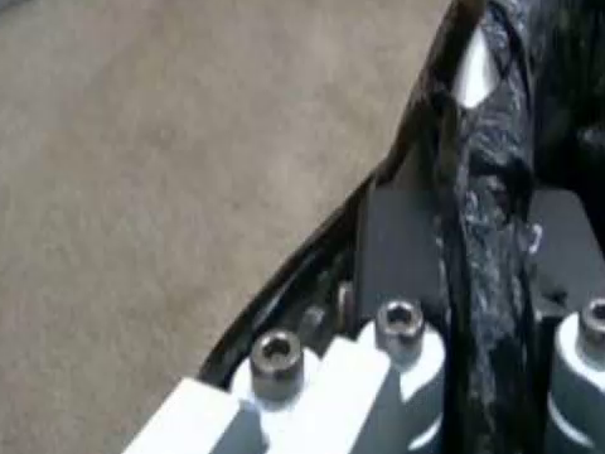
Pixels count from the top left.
Calculate the distance from the point at column 480, row 197 to the point at column 38, row 9.
[A] 0.50 m
[B] 0.74 m
Answer: B
what is distance of the point at column 266, row 8 to the camera
[A] 0.92 m
[B] 0.46 m
Answer: A
the point at column 480, row 197 or the point at column 38, row 9 nearer to camera
[A] the point at column 38, row 9
[B] the point at column 480, row 197
Answer: B
Which one is closer to the lens, the point at column 570, row 363 or the point at column 431, row 187, in this image?
[A] the point at column 431, row 187
[B] the point at column 570, row 363
Answer: B
Tell me the distance from the viewpoint to the point at column 199, row 447.
[A] 0.07 m
[B] 0.04 m
Answer: A
Please estimate how far the point at column 431, row 187 lies from the point at column 570, row 363.
[A] 0.01 m
[B] 0.04 m
[C] 0.02 m
Answer: B
